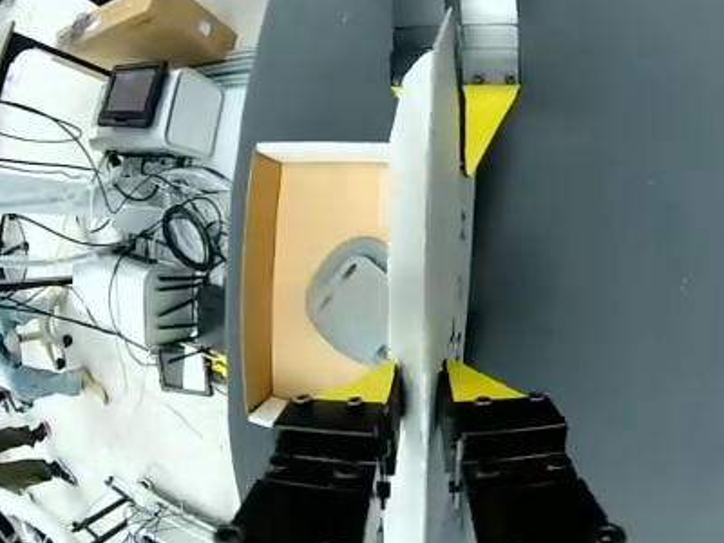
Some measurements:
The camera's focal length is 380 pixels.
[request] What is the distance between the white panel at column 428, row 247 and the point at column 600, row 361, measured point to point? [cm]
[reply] 20.2
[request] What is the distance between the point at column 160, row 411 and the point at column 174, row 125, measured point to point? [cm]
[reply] 113.4
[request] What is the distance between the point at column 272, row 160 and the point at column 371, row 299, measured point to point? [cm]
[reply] 12.4
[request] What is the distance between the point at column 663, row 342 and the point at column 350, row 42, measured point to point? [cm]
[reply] 33.3
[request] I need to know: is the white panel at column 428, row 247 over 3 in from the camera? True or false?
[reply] True
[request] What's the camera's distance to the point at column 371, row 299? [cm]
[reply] 25.5
